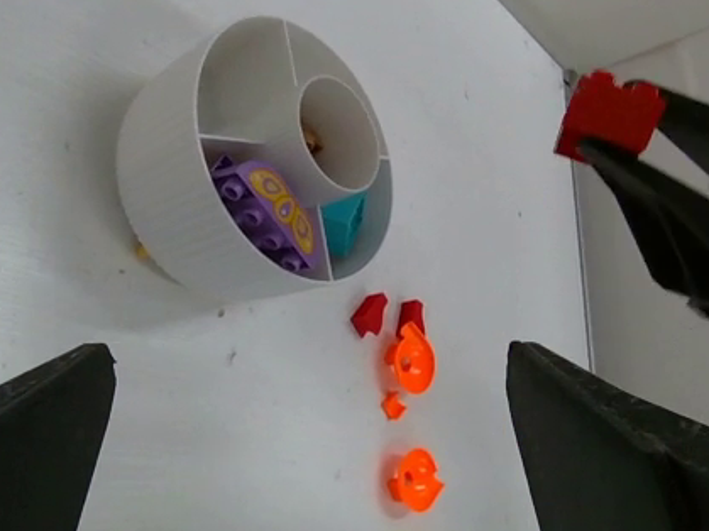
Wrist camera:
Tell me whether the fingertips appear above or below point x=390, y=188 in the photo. below
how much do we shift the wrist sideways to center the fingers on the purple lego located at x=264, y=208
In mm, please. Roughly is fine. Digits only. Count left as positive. +24
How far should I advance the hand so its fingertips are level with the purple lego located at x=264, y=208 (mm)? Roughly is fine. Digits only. 135
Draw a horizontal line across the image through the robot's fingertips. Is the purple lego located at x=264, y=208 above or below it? above
